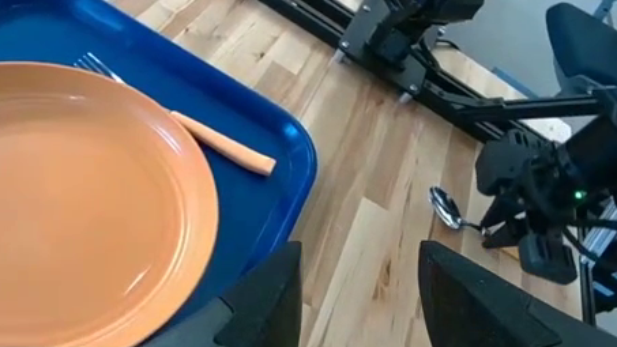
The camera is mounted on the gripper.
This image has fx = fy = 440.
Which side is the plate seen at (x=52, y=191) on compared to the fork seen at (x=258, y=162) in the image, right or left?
left
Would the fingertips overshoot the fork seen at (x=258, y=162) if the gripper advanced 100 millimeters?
no
